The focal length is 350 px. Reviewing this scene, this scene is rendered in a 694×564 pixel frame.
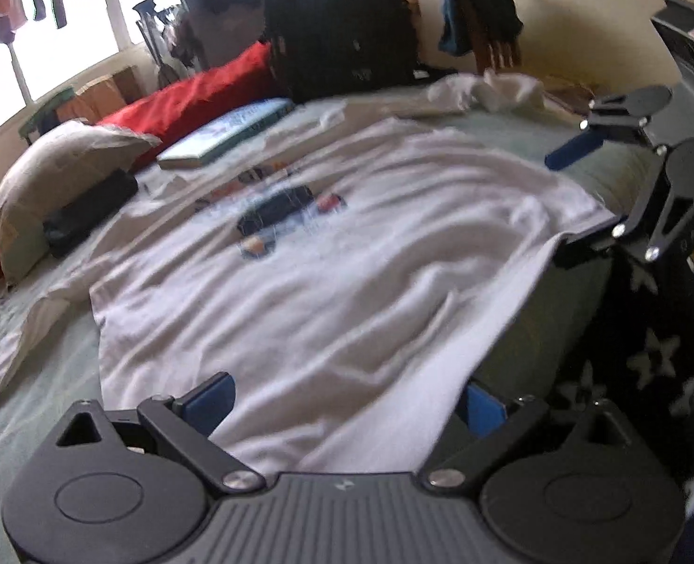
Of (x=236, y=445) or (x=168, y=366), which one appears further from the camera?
(x=168, y=366)

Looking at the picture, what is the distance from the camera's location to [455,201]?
0.892 feet

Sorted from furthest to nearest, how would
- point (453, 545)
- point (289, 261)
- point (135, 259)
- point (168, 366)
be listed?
point (135, 259)
point (289, 261)
point (168, 366)
point (453, 545)

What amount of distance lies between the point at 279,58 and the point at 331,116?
1.405 feet

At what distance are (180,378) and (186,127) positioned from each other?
0.76 m

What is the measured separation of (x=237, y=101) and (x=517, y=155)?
72.9 centimetres

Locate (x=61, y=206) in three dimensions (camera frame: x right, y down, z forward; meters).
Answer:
(-0.562, -0.155, 0.506)

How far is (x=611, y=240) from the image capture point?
0.465 ft

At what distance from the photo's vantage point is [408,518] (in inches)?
1.91

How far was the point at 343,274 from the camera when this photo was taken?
0.753 feet

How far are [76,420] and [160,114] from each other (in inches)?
37.99

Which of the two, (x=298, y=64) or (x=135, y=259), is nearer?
(x=135, y=259)

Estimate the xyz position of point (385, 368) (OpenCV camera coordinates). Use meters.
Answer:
(0.019, 0.043, 0.170)

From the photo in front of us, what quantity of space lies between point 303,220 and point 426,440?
222mm

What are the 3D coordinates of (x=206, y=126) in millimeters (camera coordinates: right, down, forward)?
(-316, -354, 689)

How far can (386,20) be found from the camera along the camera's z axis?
25.01 inches

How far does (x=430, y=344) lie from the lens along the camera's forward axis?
17.5 centimetres

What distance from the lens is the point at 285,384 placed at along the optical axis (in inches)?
6.79

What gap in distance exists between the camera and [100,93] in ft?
4.14

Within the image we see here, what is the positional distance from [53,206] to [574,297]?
2.660 feet

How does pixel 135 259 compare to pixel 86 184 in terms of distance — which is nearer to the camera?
pixel 135 259

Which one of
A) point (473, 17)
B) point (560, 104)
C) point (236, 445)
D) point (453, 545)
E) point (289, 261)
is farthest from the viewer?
point (473, 17)

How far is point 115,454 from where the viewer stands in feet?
0.19
